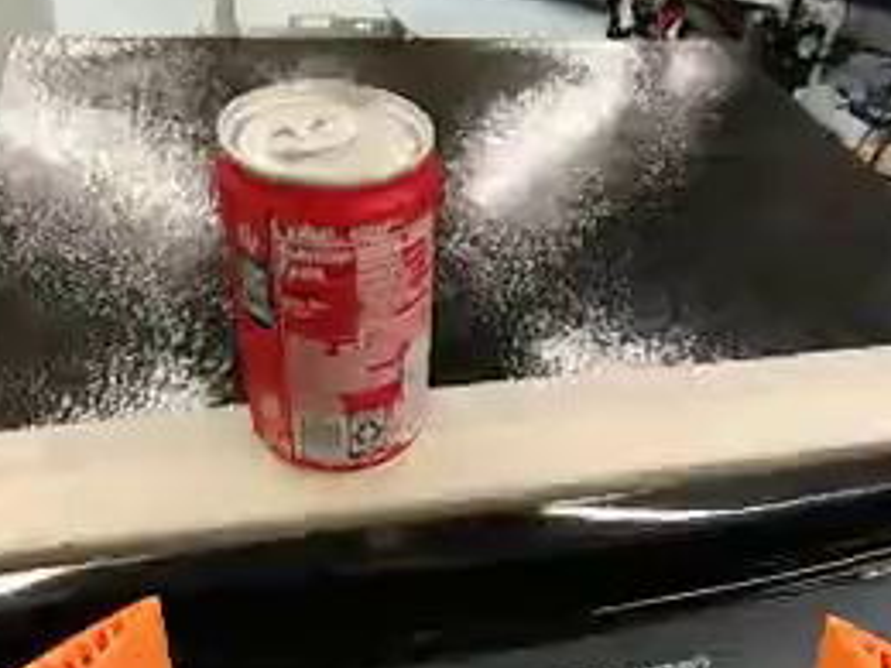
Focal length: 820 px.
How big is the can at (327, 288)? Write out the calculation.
Real span: about 11.2 cm
Opposite edges: (327, 80), (327, 467)
Apparent span = 467 - 80 = 387 px
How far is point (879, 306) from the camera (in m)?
0.368
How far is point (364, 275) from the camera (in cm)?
21.2
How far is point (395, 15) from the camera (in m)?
2.828
